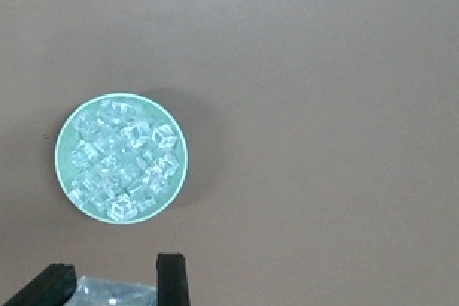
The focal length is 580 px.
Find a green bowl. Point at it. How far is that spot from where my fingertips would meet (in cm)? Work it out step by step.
Where the fingertips would meet: pixel (109, 285), depth ~ 16.4 cm
Green bowl: pixel (64, 163), depth ~ 60.0 cm
Forward = object depth - fingertip depth = 60.0 - 16.4 = 43.6 cm
Right of the fingertips ~ -7.6 cm
Down from the fingertips ~ 3.1 cm
Total distance = sqrt(forward**2 + right**2 + down**2) = sqrt(43.6**2 + (-7.6)**2 + 3.1**2) = 44.4 cm
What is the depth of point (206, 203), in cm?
63.5
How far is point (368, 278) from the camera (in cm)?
63.7
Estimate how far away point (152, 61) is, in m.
0.63
